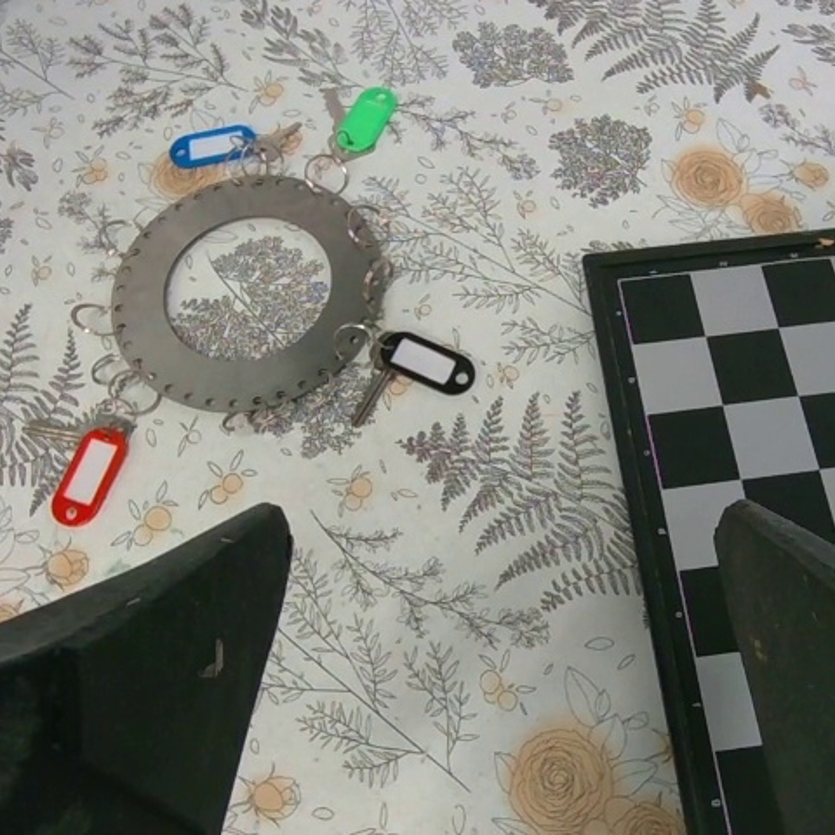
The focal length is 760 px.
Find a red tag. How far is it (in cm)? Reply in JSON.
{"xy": [96, 461], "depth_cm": 35.4}
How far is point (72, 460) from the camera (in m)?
0.35
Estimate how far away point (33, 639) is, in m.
0.08
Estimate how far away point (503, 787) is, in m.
0.31
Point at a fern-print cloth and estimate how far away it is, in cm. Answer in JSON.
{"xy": [614, 122], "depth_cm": 42.9}
